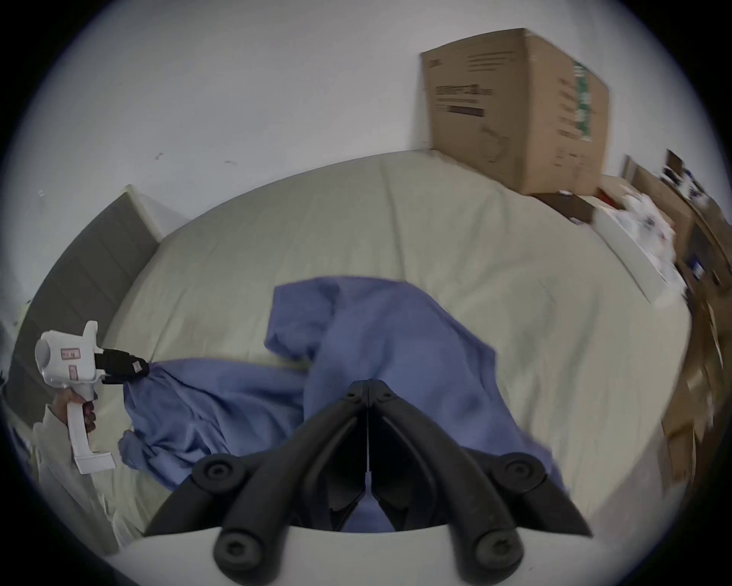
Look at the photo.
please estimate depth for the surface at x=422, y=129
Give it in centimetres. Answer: Close to 80.6cm.
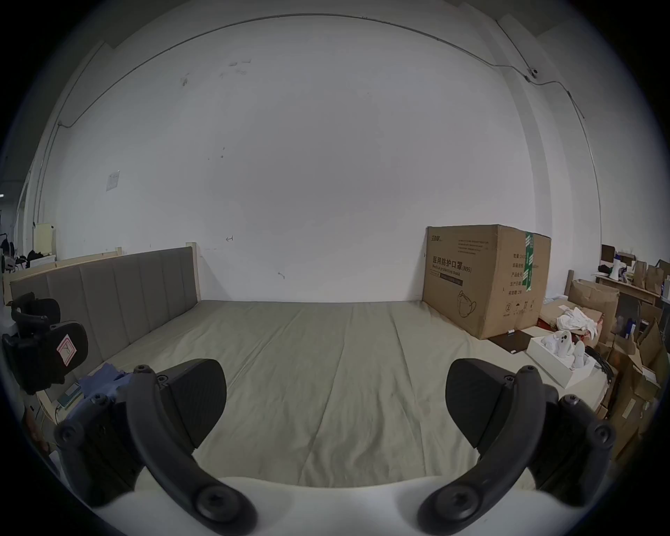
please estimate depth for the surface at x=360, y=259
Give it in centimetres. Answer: Close to 121.0cm.
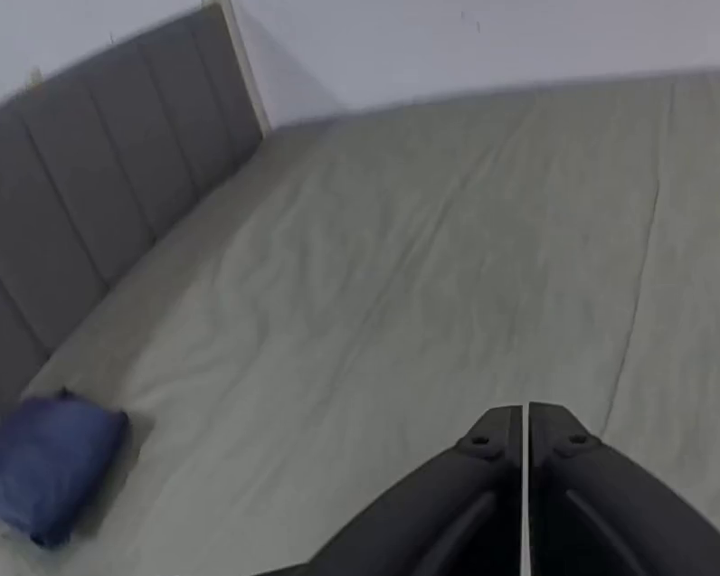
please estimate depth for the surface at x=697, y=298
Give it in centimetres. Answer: Close to 43.5cm.
